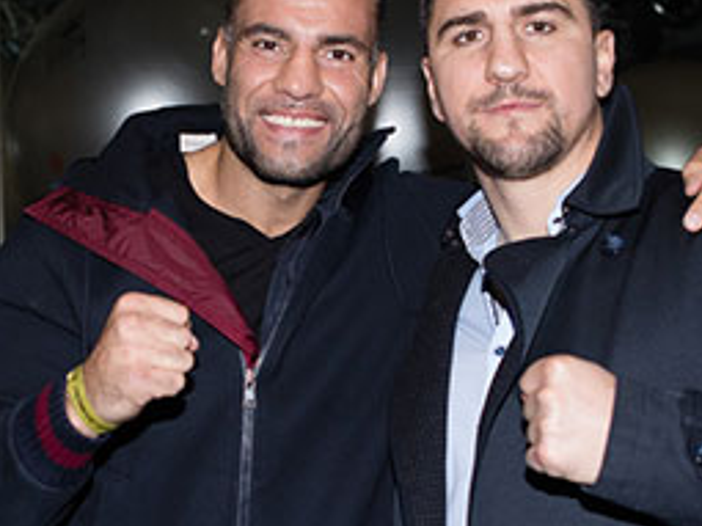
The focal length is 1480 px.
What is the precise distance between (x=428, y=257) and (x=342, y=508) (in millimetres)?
350

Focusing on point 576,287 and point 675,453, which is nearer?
point 675,453

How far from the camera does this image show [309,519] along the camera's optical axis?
1647mm

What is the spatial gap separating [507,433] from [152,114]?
2.49 feet

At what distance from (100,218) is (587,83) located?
23.1 inches

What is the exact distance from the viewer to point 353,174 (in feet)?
5.82

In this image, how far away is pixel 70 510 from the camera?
1703 millimetres

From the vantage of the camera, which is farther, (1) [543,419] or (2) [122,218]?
(2) [122,218]

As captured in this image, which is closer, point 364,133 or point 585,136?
point 585,136

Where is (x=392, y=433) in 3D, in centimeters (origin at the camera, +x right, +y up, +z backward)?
(4, -18, -153)

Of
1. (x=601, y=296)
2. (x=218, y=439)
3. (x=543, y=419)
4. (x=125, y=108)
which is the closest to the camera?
(x=543, y=419)

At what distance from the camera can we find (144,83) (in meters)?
3.08

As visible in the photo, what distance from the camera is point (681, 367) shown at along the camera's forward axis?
1.35 metres

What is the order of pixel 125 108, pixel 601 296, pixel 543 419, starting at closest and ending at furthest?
pixel 543 419
pixel 601 296
pixel 125 108

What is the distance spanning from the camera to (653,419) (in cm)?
119

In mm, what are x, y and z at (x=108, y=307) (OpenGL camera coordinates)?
(-282, -51, -1718)

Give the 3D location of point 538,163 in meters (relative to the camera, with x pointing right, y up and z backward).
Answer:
(0.19, 0.10, -1.50)

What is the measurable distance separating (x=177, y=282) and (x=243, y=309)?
0.12 metres

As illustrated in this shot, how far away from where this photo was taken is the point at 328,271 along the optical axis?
5.73 ft

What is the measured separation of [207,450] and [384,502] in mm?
213

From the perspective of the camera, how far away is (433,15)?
5.19 ft

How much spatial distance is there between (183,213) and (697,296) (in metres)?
0.70

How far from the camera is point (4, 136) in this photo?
3.30 m
